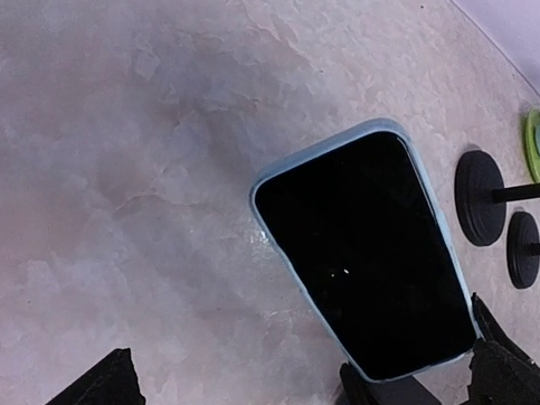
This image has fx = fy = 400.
What's the minimum gripper opening that fits around the phone?
73 millimeters
